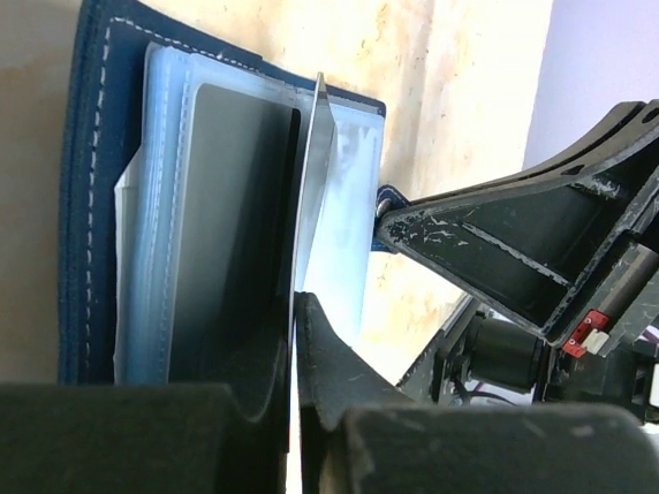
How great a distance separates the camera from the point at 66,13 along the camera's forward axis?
81mm

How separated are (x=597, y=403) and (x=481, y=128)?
23.6 cm

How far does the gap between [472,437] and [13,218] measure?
0.080 metres

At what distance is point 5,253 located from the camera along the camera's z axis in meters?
0.080

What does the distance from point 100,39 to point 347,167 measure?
0.328 ft

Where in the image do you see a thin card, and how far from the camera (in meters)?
(312, 161), 0.146 meters

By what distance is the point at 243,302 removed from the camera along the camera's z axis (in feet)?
0.406

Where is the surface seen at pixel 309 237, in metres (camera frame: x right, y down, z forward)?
(-0.007, -0.003, 0.154)

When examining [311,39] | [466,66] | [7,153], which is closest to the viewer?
[7,153]

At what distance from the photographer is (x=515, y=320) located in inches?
8.43

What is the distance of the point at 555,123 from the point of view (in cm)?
68.7

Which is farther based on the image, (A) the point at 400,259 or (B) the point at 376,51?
(A) the point at 400,259

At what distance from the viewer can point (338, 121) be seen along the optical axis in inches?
6.37

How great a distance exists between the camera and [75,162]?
0.082 m

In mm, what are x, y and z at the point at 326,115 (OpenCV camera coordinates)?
(-1, -40, 152)

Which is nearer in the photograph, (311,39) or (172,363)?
(172,363)

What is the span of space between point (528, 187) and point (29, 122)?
0.175 m

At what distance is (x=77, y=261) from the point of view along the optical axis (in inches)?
3.31
